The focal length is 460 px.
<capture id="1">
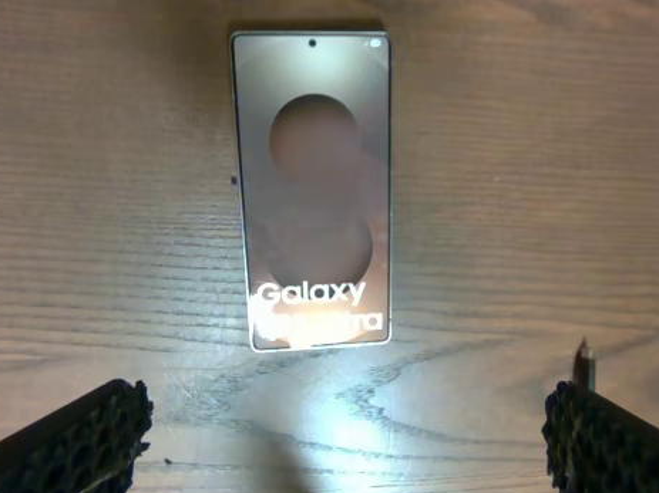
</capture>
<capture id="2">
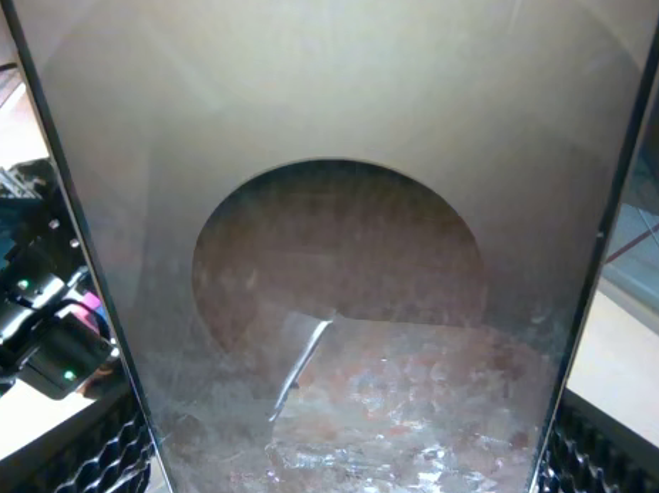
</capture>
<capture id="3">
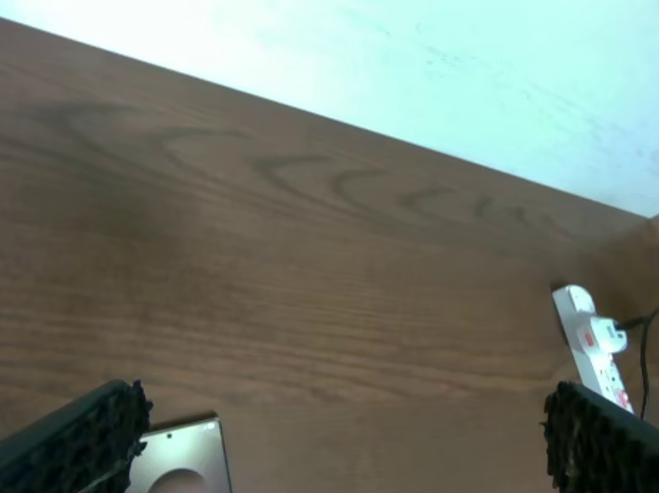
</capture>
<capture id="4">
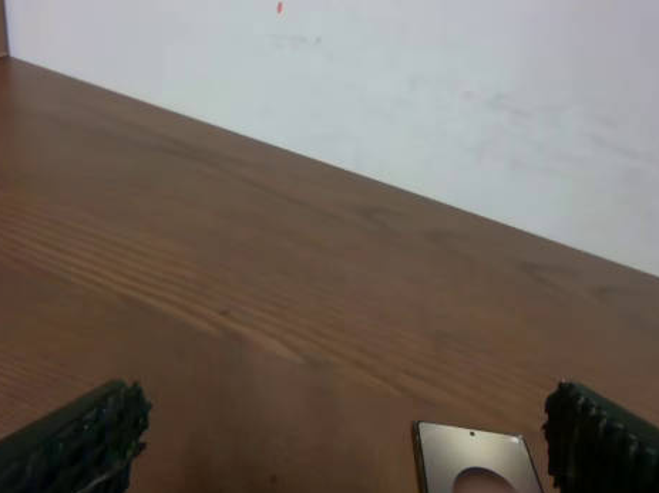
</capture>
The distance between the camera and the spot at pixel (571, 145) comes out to fifty-five centimetres.
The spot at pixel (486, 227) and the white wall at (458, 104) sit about sixteen centimetres from each other.
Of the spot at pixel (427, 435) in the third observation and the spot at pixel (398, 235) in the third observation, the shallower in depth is the spot at pixel (427, 435) in the third observation.
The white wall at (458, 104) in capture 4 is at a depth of fifty-five centimetres.
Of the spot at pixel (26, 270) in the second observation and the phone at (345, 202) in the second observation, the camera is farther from the spot at pixel (26, 270) in the second observation.
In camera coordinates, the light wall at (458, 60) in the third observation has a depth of fifty-four centimetres.
